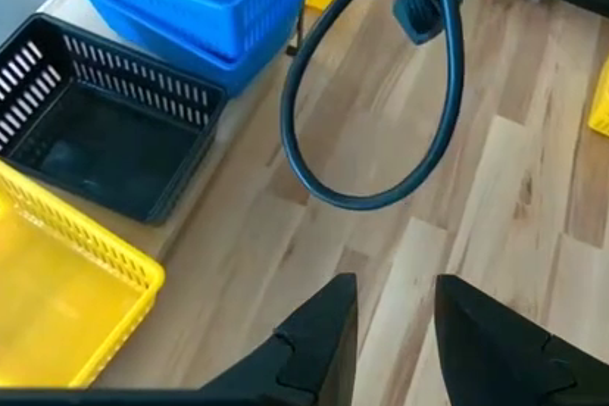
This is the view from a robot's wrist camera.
If we only count the gripper's forward direction, how far is the black basket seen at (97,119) from the fingertips? A rough figure will do. Write numbers in words. Thirty-one centimetres.
How far across, left or right, is the black basket from the jaws? A rough figure will do. Write numbers in words. Left by twenty-three centimetres.
